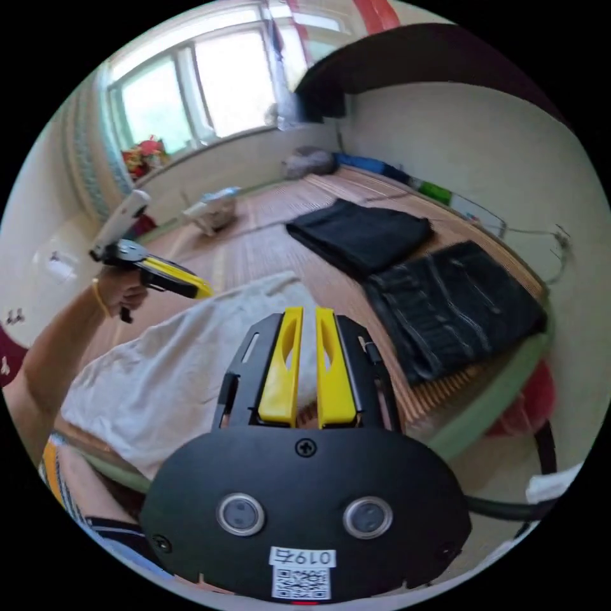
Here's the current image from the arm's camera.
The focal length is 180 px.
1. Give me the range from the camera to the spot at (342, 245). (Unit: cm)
48.0 centimetres.
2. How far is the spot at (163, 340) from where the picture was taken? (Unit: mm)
407 millimetres.
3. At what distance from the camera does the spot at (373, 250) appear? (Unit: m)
0.466 metres.
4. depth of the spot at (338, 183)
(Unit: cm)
106.2 centimetres.
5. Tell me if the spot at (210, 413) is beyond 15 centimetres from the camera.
Yes.
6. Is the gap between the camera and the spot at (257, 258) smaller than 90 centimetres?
Yes.
